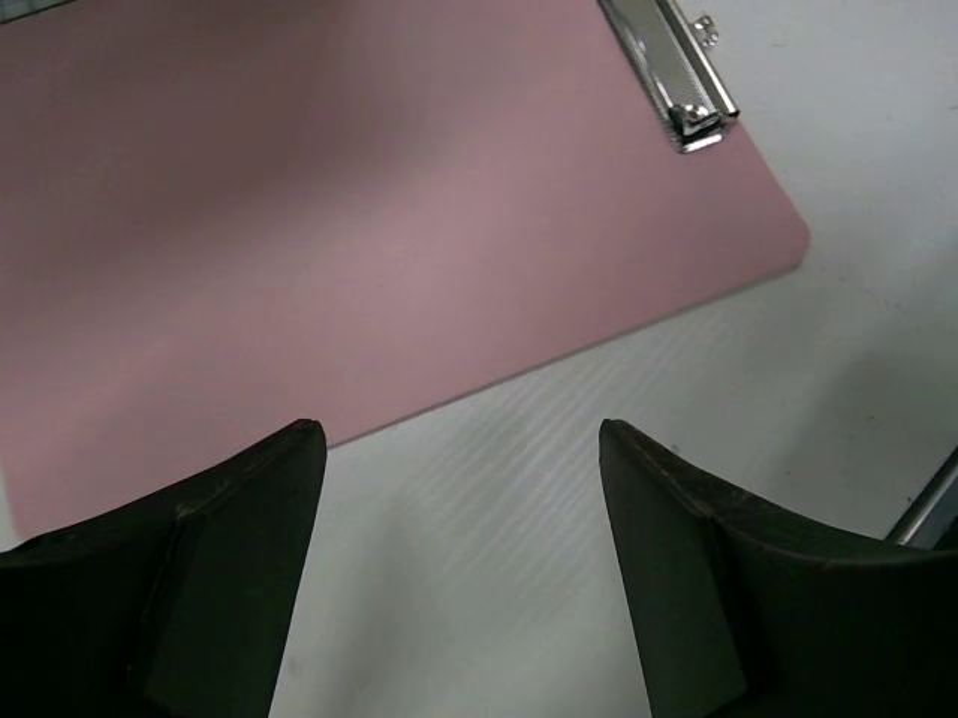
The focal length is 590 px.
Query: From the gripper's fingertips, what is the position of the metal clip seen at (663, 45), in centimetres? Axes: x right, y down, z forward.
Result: [8.3, -15.3, 9.8]
